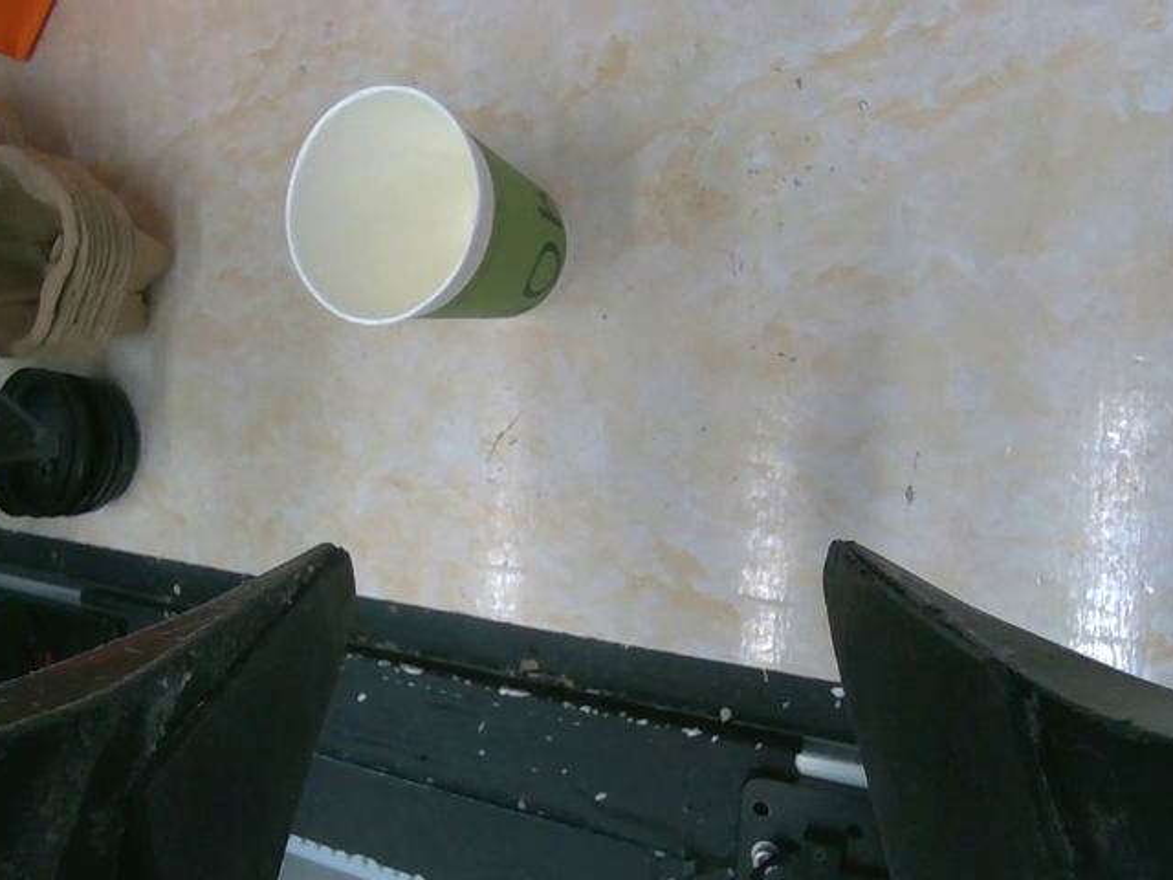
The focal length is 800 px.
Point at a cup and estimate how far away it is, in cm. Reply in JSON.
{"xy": [422, 228], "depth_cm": 34.3}
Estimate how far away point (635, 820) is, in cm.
38.3
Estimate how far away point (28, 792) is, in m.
0.06
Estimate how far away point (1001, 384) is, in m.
0.32
